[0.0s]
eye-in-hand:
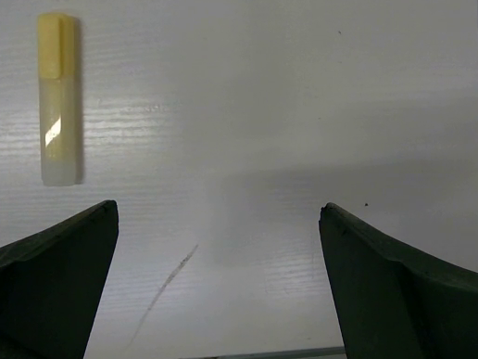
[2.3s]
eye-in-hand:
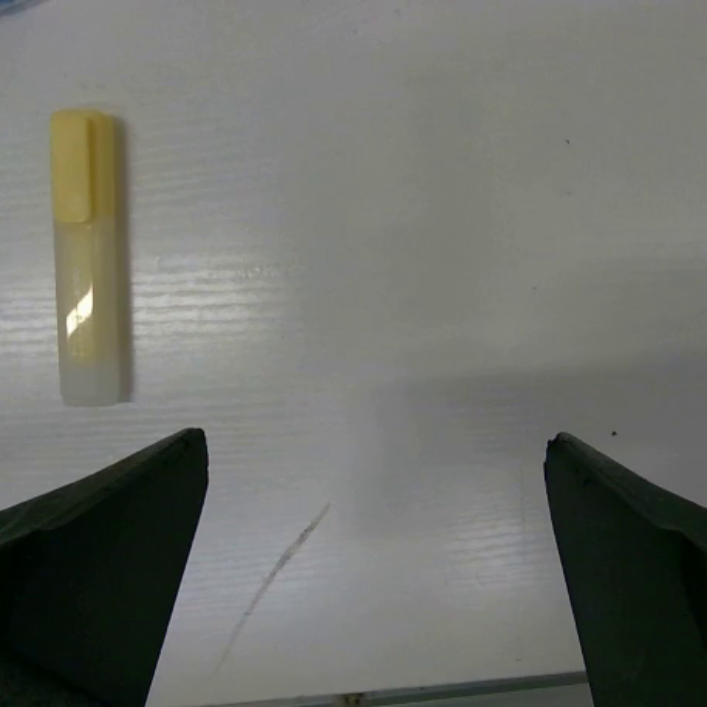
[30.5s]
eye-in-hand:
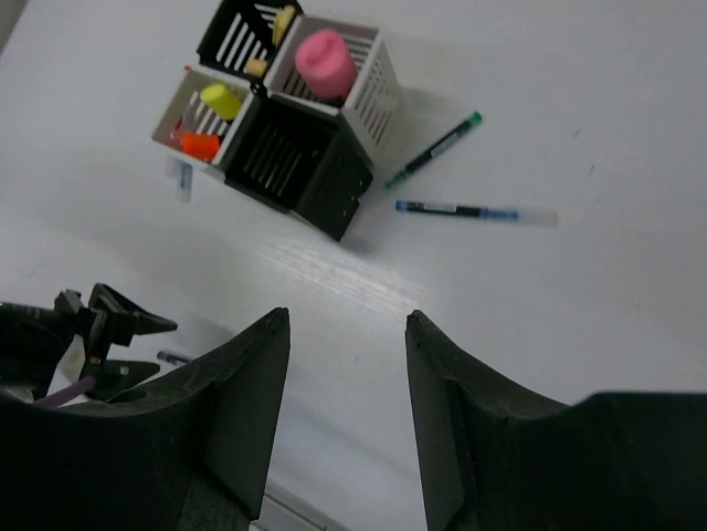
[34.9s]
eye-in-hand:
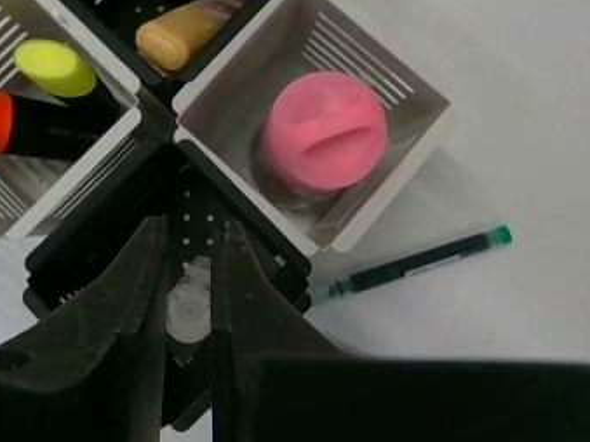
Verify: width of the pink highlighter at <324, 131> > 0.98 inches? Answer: Yes.
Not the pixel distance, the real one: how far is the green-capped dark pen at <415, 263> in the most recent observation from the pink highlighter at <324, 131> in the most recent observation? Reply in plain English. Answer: Just about 6.0 inches.
